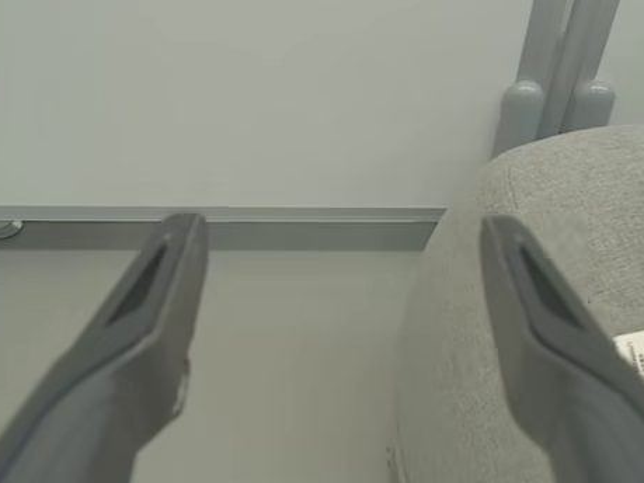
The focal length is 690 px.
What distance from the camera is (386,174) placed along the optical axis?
0.719m

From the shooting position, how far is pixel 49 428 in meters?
0.074

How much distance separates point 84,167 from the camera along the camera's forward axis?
69.7cm

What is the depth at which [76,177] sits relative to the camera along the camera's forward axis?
706mm

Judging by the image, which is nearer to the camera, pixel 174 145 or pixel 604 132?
pixel 604 132

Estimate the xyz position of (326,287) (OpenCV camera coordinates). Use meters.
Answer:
(0.005, 0.049, 0.765)

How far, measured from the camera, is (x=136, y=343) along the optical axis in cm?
8.4

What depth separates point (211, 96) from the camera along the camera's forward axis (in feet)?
2.131

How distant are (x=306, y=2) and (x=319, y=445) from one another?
39.0cm

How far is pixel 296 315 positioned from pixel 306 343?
3.8 centimetres

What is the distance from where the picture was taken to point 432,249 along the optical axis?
0.433 metres

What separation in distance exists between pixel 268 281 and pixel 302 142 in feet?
0.555

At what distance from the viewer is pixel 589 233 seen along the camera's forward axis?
12.80 inches

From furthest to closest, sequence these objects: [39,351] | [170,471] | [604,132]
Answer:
[39,351] > [170,471] > [604,132]

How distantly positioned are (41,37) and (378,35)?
305 millimetres

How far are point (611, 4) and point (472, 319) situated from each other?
1.339ft

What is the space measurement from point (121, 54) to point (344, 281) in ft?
1.111

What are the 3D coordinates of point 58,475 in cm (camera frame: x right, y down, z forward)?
(-2.6, 2.3, 6.9)

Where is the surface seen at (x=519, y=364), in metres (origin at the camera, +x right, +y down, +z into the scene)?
(0.025, 0.015, 0.089)

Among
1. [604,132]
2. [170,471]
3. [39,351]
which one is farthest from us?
[39,351]

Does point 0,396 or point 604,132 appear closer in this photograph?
point 604,132

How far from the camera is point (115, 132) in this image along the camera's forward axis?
67.1 centimetres
